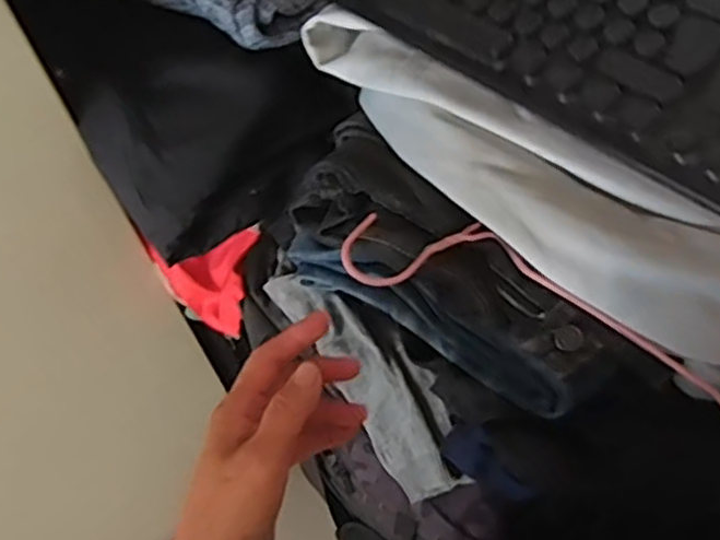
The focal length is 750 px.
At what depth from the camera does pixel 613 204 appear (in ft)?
1.571

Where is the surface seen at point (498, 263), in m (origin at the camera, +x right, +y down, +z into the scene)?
(0.092, -0.004, 0.491)

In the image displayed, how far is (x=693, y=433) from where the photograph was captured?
1.617ft

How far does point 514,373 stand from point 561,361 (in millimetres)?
37

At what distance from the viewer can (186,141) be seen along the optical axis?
0.603m

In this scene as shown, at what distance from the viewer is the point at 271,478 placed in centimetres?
38.4

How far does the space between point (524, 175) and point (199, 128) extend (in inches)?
10.69

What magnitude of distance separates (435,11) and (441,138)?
92mm

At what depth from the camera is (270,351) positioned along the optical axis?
42.3 cm

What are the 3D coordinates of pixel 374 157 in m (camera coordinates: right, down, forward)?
(0.010, -0.082, 0.545)

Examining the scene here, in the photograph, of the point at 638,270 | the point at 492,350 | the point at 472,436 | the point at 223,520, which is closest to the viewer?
the point at 223,520

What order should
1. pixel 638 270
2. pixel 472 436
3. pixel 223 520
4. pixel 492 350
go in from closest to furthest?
pixel 223 520 → pixel 638 270 → pixel 492 350 → pixel 472 436

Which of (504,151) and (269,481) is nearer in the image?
(269,481)

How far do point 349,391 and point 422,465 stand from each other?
0.089 meters

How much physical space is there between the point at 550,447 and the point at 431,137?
234 mm

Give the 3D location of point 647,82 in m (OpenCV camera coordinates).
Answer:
(0.148, -0.097, 0.379)

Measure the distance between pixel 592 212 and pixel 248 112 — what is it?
0.295 metres

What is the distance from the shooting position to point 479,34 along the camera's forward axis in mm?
427

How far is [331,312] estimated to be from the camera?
65.0 cm

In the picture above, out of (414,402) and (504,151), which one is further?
(414,402)

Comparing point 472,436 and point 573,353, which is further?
point 472,436

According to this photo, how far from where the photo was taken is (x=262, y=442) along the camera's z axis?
38.4 centimetres

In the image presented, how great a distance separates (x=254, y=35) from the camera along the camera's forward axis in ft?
1.902
